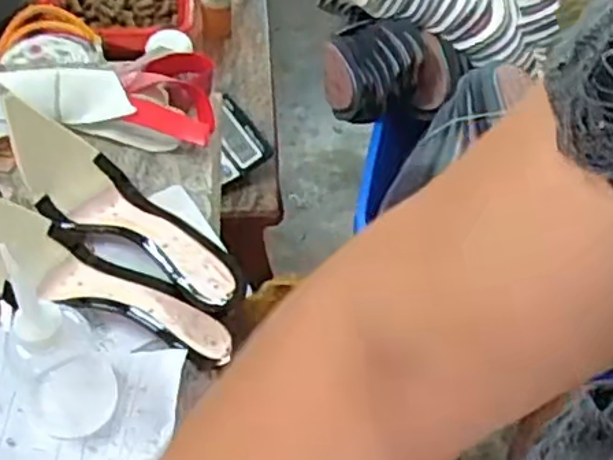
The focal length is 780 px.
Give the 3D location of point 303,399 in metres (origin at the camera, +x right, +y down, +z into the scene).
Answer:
(-0.001, 0.061, 0.284)

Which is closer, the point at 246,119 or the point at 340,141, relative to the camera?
the point at 246,119

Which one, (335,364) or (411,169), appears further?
(411,169)

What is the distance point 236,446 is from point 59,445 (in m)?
0.309

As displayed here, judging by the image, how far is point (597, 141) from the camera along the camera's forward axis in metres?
0.202

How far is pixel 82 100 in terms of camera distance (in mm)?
712

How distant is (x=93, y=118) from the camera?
2.318 ft

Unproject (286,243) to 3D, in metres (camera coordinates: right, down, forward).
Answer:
(-0.039, 0.025, 1.533)

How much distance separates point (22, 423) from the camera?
0.554 metres

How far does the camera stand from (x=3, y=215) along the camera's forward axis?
57.4 centimetres

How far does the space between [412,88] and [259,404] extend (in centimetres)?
67.8

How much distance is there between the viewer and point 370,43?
93.9cm

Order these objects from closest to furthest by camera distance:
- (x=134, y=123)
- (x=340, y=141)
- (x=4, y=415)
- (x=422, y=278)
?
1. (x=422, y=278)
2. (x=4, y=415)
3. (x=134, y=123)
4. (x=340, y=141)

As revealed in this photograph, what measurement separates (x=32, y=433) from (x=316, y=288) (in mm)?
345

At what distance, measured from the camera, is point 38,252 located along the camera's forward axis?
1.957 feet

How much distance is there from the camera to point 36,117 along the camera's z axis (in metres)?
0.624

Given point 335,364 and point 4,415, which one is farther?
point 4,415

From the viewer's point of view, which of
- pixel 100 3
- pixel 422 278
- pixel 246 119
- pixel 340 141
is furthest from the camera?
pixel 340 141

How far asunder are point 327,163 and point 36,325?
1.267 metres

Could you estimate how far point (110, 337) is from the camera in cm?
58.7

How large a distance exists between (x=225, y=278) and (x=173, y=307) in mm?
48

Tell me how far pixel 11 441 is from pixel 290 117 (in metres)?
1.302

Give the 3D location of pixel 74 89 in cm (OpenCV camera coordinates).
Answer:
(-21.3, -12.9, 71.4)
